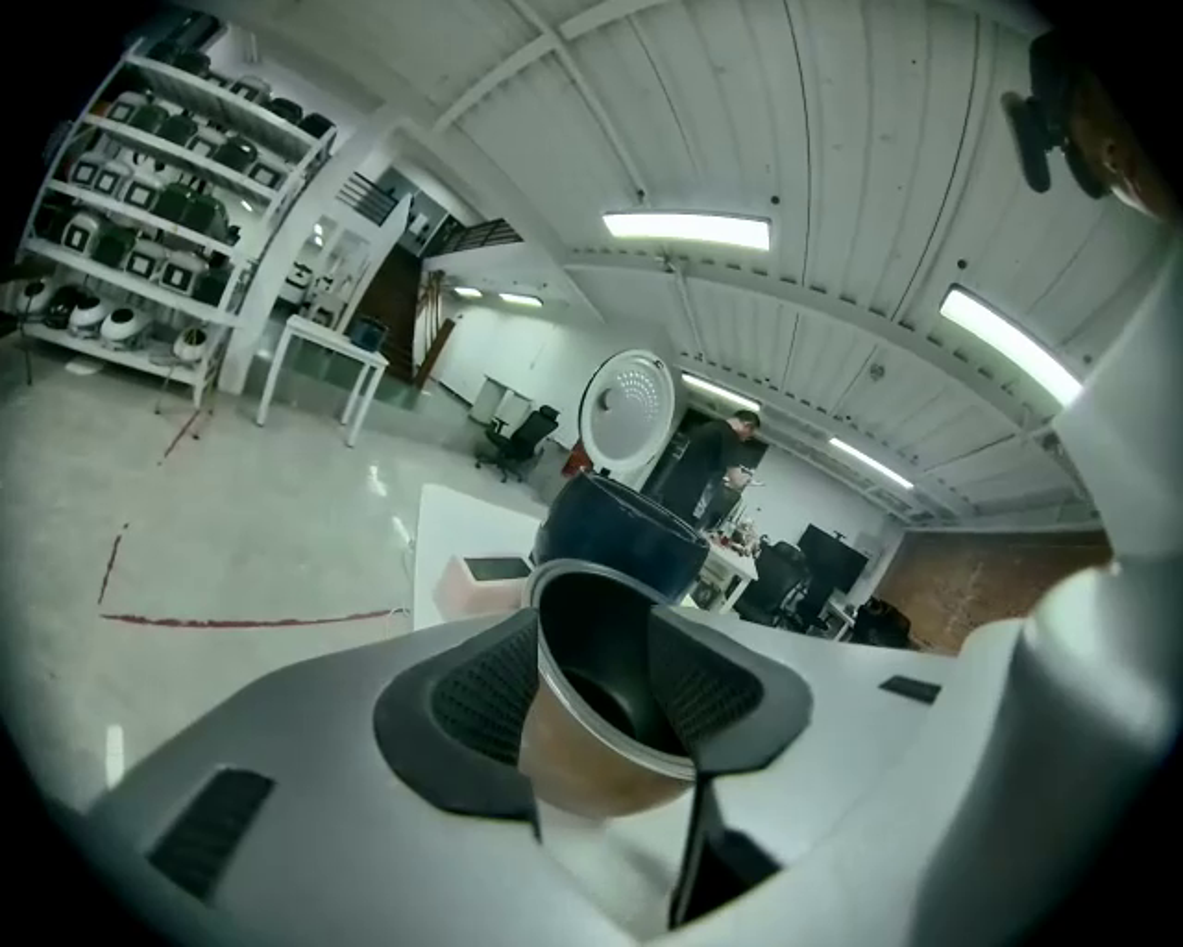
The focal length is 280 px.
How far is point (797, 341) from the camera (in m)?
2.236
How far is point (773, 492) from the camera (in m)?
4.230
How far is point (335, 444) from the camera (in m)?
1.725
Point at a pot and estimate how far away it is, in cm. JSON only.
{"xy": [597, 520], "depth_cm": 38.1}
